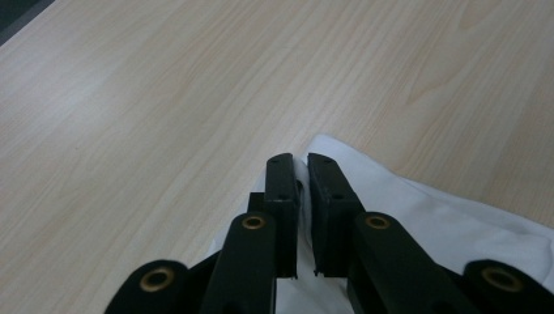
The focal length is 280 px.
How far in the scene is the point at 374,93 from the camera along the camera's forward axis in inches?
8.51

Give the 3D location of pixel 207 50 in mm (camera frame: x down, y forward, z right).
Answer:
(-93, 245, -60)

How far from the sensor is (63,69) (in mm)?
251

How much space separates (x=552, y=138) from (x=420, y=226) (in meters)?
0.113

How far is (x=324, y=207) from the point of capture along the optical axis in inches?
3.16

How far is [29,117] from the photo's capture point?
9.29 inches

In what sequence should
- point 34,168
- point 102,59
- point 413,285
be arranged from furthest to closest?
point 102,59 → point 34,168 → point 413,285

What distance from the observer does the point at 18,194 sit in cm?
21.2

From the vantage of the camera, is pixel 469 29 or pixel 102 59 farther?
pixel 102 59

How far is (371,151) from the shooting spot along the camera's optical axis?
20.0cm

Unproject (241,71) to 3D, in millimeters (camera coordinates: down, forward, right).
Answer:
(-71, 234, -30)

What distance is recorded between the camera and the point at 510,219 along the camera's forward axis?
0.176 m

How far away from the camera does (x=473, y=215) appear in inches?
7.02

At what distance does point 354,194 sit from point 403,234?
0.059 feet

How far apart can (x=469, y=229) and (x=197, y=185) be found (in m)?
0.180

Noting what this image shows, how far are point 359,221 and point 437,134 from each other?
0.527ft

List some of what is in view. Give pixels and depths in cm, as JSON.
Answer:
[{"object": "white cloth", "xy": [420, 211], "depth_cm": 18.2}]

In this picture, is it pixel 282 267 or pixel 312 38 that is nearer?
pixel 282 267
